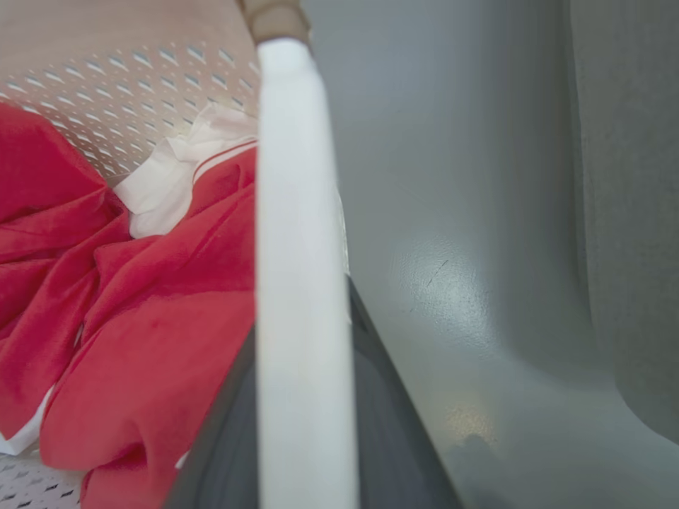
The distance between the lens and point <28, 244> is 15.7 centimeters.
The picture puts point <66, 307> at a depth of 16.8 centimeters.
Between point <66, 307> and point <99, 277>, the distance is 2.2 centimeters.
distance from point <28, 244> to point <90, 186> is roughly 4.3 centimeters
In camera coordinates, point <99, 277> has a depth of 17.8 centimeters.
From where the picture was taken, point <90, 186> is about 17.5 centimeters away.
